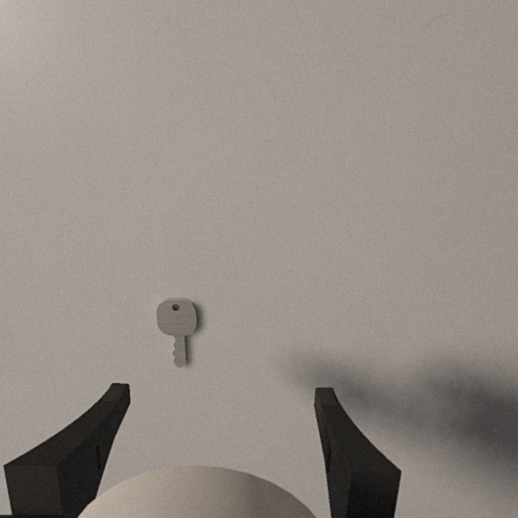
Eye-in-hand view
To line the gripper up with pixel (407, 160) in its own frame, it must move 78 mm up.
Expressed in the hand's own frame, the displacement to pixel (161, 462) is 46 mm left, 101 mm down and 73 mm forward.
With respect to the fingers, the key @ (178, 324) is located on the left.
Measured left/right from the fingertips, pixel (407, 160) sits 85 mm right.
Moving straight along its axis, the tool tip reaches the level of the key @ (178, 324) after 68 mm.
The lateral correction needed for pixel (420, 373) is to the right.
